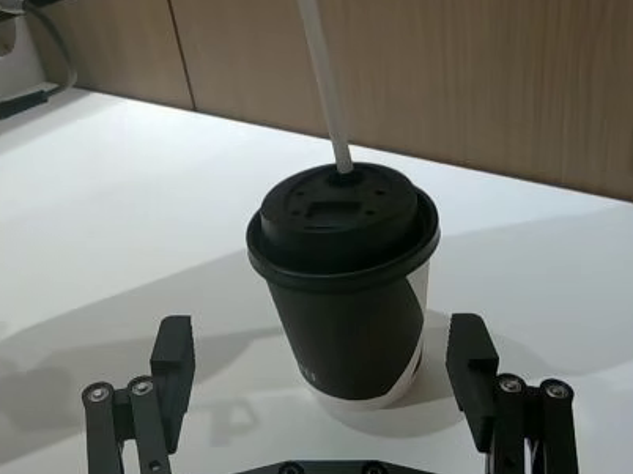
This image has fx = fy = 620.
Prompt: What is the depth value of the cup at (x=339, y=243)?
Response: 25.6 cm.

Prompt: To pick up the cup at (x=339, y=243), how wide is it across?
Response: 6.9 cm.

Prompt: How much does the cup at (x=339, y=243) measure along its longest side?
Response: 11.2 cm.

